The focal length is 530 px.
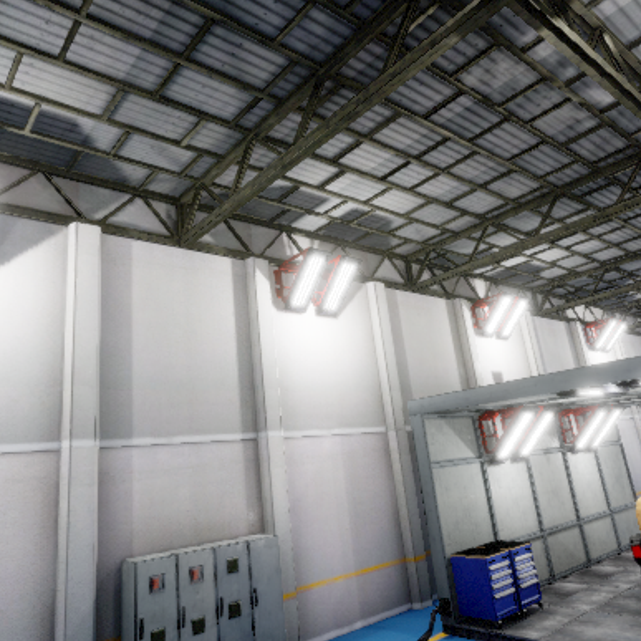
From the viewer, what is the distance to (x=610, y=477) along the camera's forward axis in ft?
55.2

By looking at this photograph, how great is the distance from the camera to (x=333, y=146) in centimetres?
1013

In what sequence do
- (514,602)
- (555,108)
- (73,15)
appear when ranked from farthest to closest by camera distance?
(514,602) → (555,108) → (73,15)

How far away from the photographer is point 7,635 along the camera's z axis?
7458 mm

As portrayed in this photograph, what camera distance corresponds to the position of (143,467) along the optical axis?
9332mm

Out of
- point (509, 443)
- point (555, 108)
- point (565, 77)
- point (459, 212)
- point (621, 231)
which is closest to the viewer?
point (565, 77)

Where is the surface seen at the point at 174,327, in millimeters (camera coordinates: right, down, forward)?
(-2936, 112, 10448)

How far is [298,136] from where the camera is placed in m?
8.26

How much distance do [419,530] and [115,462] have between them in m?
7.71

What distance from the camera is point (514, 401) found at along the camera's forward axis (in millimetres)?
11534

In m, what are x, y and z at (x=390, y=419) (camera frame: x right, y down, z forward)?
(1.72, 2.49, 13.68)

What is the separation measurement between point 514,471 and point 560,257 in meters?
8.11

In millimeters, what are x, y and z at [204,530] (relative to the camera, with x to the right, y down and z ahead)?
(-2159, 3844, 9801)

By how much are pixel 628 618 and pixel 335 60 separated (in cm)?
1095

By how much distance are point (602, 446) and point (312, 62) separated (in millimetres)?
14910

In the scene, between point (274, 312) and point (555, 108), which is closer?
point (555, 108)

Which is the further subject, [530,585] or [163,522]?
[530,585]

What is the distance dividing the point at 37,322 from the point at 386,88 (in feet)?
22.0

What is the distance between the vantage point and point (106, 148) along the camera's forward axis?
9272mm

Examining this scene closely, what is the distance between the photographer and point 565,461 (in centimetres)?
1523

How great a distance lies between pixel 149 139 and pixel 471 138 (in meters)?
6.11

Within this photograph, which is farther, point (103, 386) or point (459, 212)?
point (459, 212)

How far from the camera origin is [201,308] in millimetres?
10966
